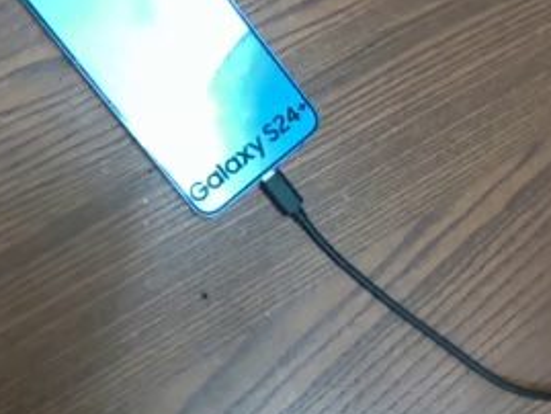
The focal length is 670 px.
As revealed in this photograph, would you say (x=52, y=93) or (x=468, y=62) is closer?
(x=52, y=93)

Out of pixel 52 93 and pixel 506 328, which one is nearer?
pixel 52 93

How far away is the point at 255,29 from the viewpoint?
313 mm

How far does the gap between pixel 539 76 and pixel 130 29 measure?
219 millimetres

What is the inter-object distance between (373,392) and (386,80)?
160mm

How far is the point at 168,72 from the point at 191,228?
0.074 m

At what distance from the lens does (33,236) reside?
0.986 feet

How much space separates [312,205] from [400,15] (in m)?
0.108

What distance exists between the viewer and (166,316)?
1.039 ft

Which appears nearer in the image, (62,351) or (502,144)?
(62,351)

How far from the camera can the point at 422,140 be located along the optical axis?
34.5cm

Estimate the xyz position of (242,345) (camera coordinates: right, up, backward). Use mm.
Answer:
(-16, -67, -326)

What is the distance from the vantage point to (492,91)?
1.161ft

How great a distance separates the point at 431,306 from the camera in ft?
1.148

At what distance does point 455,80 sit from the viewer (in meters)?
0.348

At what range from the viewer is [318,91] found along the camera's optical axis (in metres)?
0.330

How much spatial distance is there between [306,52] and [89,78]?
10.5 centimetres

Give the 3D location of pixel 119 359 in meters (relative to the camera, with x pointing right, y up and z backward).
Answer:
(-0.073, -0.071, -0.312)

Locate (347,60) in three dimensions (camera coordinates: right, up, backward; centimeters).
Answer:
(3.6, 7.4, -33.3)

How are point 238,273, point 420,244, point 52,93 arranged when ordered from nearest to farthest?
point 52,93
point 238,273
point 420,244

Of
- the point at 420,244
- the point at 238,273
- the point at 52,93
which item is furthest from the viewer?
the point at 420,244

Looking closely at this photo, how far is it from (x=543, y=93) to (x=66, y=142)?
0.823 feet

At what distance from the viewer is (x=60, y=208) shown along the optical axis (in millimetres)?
303
